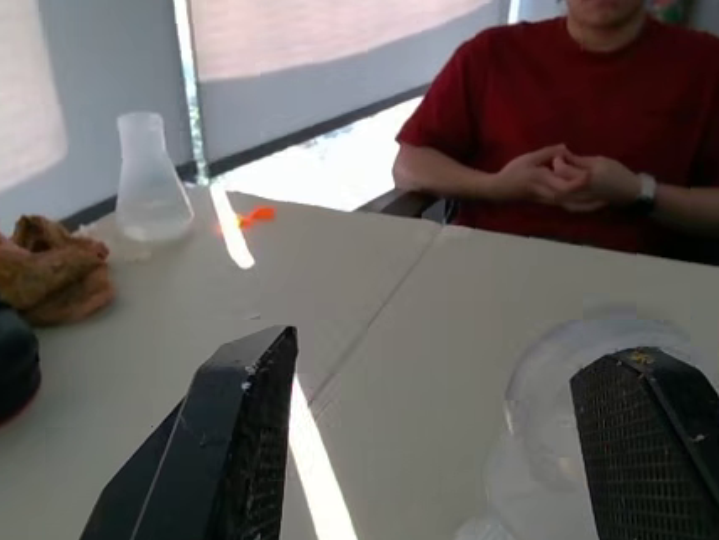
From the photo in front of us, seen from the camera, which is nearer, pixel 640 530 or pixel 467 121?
pixel 640 530

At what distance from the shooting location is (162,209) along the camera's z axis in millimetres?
762

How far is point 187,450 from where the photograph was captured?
0.068m

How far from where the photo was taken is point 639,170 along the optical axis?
108.7cm

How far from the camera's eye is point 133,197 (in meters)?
0.751

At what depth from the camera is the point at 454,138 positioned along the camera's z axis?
1.225m

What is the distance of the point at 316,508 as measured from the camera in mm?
403

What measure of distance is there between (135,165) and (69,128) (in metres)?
0.292

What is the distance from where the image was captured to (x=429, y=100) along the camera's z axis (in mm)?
1238

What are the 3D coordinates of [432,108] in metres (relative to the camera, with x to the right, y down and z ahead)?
(0.133, -0.295, 1.232)

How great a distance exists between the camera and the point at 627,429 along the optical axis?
85 millimetres

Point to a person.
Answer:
(593, 106)

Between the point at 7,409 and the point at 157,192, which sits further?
the point at 157,192

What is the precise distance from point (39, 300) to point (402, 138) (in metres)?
0.834

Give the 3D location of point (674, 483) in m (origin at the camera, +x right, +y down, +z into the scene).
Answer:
(0.034, 0.023, 0.070)

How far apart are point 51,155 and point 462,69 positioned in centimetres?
69.6

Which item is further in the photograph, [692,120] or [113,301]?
[692,120]

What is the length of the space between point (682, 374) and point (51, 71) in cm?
100.0
